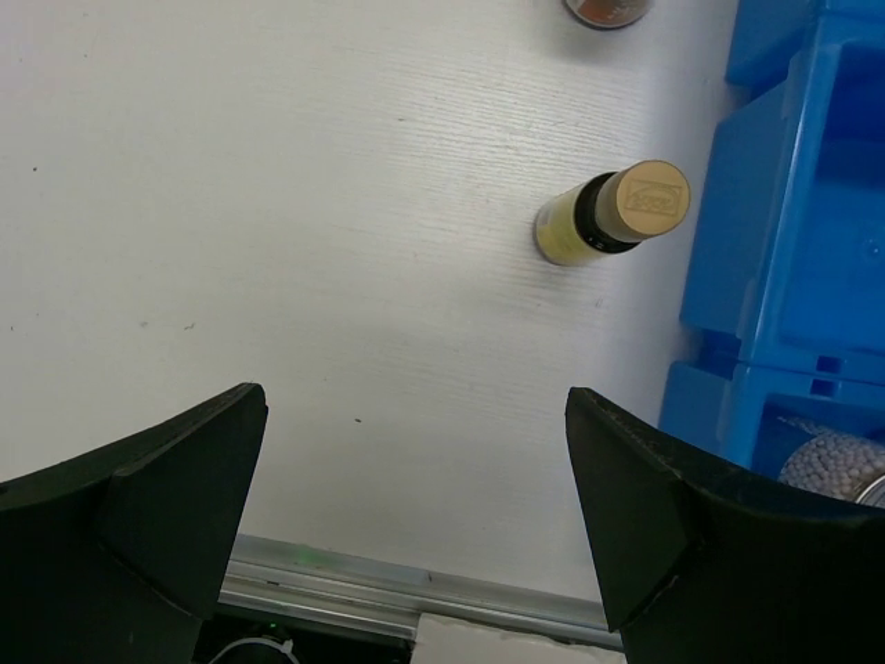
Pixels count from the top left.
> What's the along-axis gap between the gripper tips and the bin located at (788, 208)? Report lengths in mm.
113
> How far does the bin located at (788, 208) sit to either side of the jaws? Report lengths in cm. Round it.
16 right
